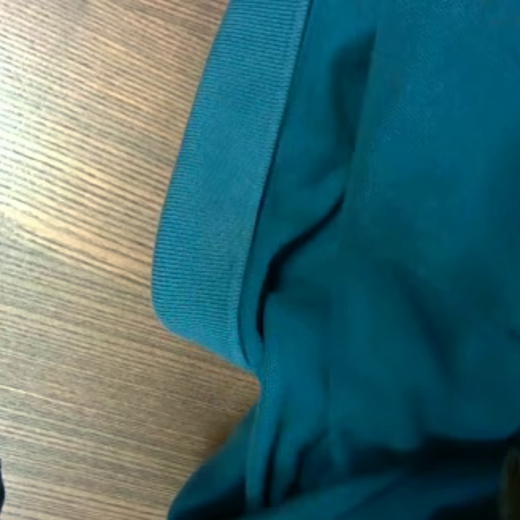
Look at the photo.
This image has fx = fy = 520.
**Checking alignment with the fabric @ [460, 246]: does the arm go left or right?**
right

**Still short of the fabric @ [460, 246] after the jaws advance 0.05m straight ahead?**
yep

